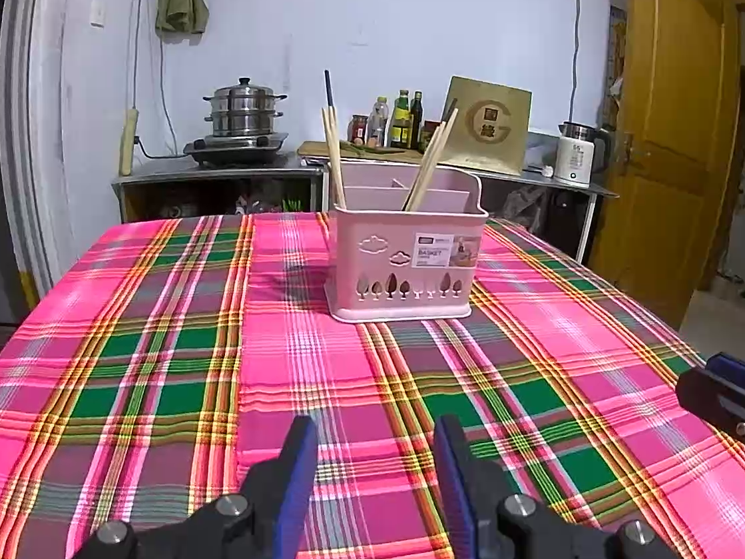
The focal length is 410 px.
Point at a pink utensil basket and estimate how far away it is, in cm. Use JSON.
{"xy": [399, 264], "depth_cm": 37.6}
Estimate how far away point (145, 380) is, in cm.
28.7
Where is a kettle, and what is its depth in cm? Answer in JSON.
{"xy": [576, 141], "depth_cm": 123.8}
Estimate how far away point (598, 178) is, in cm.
132.4
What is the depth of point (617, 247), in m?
1.52
